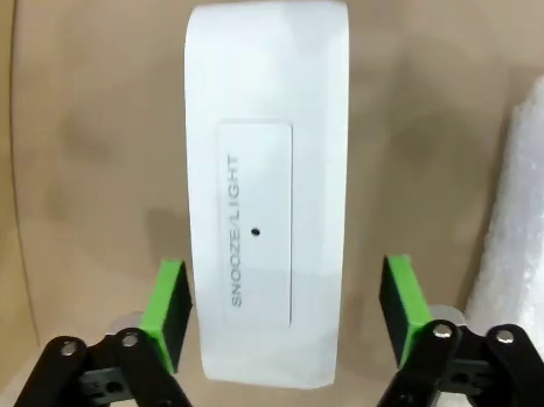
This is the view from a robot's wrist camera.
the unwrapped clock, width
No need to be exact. ~45 millimeters
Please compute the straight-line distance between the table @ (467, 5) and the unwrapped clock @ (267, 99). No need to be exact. ~122 millimeters
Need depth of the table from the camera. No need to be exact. ~177 millimeters
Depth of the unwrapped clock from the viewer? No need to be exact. ~116 millimeters
